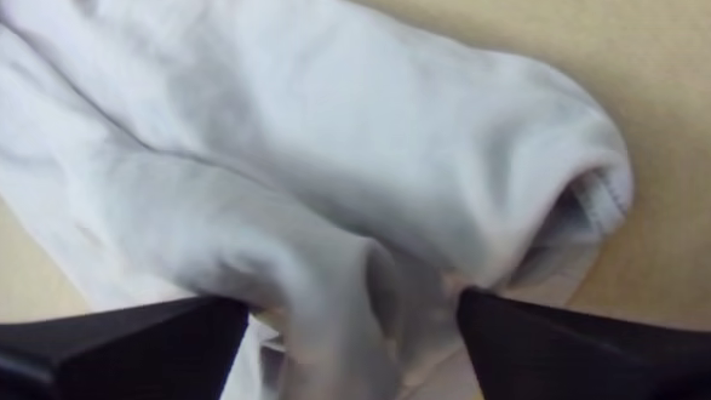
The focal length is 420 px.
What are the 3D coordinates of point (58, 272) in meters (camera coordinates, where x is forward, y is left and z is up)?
(0.238, 0.211, -0.052)

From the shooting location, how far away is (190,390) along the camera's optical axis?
0.08 m

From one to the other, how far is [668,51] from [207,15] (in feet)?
0.54

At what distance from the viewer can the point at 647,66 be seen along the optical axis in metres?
0.10

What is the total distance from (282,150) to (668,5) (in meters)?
0.14

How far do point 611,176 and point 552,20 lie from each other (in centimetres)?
6.8

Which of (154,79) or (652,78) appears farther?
(154,79)

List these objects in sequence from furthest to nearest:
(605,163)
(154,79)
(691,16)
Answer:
(154,79)
(691,16)
(605,163)

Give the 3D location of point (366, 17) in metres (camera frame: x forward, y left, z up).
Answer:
(0.113, -0.003, 0.053)

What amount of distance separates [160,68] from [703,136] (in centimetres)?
19.9

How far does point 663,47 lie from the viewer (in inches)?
3.99

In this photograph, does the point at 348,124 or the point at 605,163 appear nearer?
the point at 605,163

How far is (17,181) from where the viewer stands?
9.33 inches

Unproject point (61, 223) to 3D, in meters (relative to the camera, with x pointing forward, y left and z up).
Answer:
(0.217, 0.187, -0.016)

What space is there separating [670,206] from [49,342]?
158mm

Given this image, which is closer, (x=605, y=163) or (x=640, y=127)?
(x=605, y=163)

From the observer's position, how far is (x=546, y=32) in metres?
0.12

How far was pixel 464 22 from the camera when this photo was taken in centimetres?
12.8

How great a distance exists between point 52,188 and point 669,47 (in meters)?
0.32

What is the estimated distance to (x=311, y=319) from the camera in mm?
90

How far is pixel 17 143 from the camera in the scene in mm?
236

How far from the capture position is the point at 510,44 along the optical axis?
12.2 centimetres

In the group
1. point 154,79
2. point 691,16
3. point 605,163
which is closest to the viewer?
point 605,163
